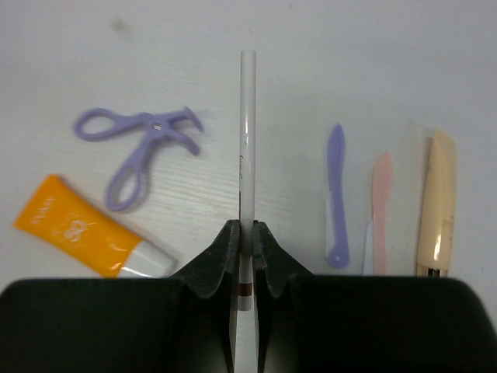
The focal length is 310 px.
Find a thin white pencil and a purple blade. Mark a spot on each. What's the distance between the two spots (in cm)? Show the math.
Thin white pencil: at (247, 77), depth: about 15.4 cm
Purple blade: at (338, 258), depth: about 21.3 cm
Difference across the image: about 12.3 cm
Depth difference = 21.3 - 15.4 = 5.9 cm
Total distance = sqrt(difference across the image^2 + depth difference^2) = sqrt(12.3^2 + 5.9^2) = 13.6 cm
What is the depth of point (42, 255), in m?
0.222
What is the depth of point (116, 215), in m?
0.225
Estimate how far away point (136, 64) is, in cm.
24.4
